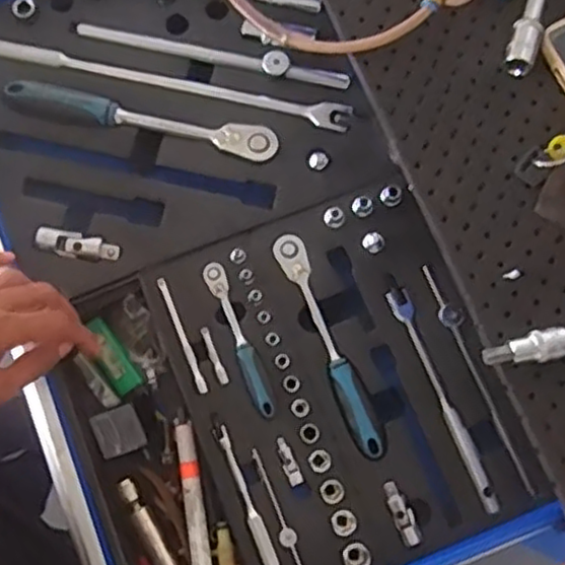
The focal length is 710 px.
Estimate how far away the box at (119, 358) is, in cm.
60.1
